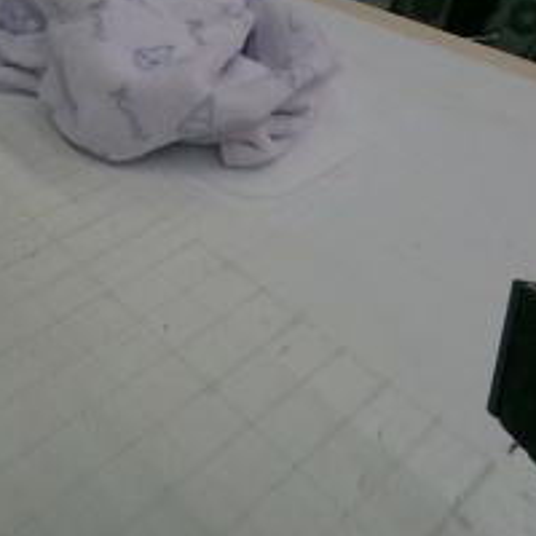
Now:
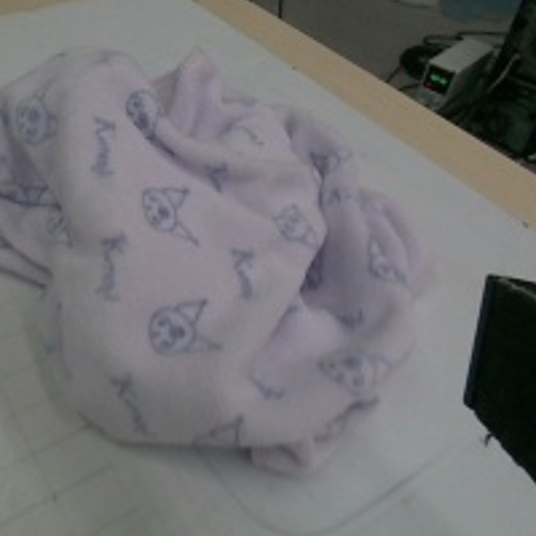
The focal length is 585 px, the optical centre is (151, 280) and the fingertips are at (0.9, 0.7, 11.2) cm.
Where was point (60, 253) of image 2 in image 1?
[54, 27]
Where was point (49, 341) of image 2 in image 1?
[52, 102]
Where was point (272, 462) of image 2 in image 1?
[238, 152]
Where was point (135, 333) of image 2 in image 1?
[124, 60]
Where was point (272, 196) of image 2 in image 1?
out of view
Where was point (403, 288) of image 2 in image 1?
[317, 37]
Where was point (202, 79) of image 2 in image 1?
out of view
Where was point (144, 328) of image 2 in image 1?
[130, 58]
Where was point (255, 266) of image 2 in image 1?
[205, 31]
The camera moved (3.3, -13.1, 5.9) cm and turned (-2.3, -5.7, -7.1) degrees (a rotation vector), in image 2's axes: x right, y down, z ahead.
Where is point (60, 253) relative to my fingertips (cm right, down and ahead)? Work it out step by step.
Same point in image 1: (54, 27)
Lens distortion: small
With the camera's turn undone = (54, 27) rotated by (2.3, 5.7, 7.1) degrees = (145, -6)
Parallax in y = -6 - 253 = -259 px
Pixels from centre = -6 - 280 = -286 px
Depth = (focal length × move down - pixels from centre × move ahead) / parallax = (585 × (-13.1) - (-286) × 5.9) / (-259) = (-7663.5 - (-1687.4)) / (-259) = -5976.1 / (-259) = 23.1 cm
Right of the camera = (x - centre x) × depth / focal length = (60 - 151) × 23.1 / 585 = -3.6 cm
Down from the camera = (y - centre y) × depth / focal length = (253 - 280) × 23.1 / 585 = -1.1 cm
From the fingertips = (right, down, depth) - fingertips = (-3.6, -1.1, 23.1) - (0.9, 0.7, 11.2) = (-4.5, -1.8, 11.9) cm
Would the fingertips close on that exact spot? no
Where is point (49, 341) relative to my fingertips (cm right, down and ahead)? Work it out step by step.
Same point in image 1: (52, 102)
Lens distortion: small
With the camera's turn undone = (52, 102) rotated by (2.3, 5.7, 7.1) degrees = (134, 71)
Parallax in y = 71 - 341 = -270 px
Pixels from centre = 71 - 280 = -209 px
Depth = (focal length × move down - pixels from centre × move ahead) / parallax = (585 × (-13.1) - (-209) × 5.9) / (-270) = (-7663.5 - (-1233.1)) / (-270) = -6430.4 / (-270) = 23.8 cm
Right of the camera = (x - centre x) × depth / focal length = (49 - 151) × 23.8 / 585 = -4.1 cm
Down from the camera = (y - centre y) × depth / focal length = (341 - 280) × 23.8 / 585 = 2.5 cm
From the fingertips = (right, down, depth) - fingertips = (-4.1, 2.5, 23.8) - (0.9, 0.7, 11.2) = (-5.0, 1.8, 12.6) cm
Would the fingertips close on that exact spot? no
